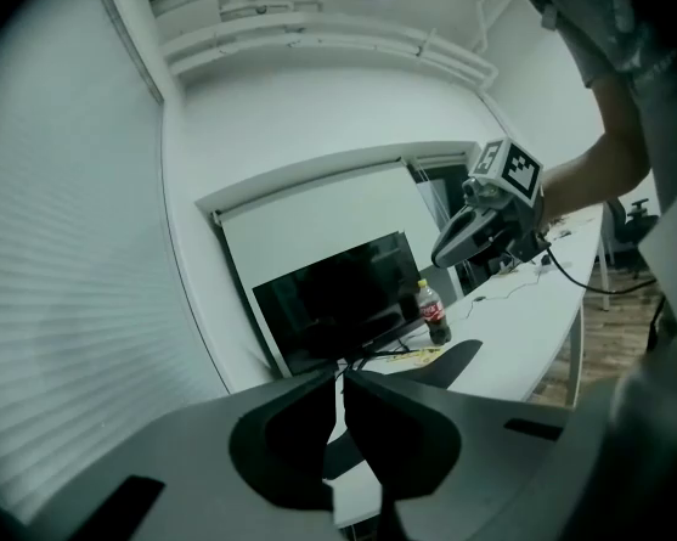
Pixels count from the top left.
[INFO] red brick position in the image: not visible
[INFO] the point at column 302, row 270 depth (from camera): 25.4in
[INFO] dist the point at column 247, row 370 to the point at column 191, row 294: 14.8in
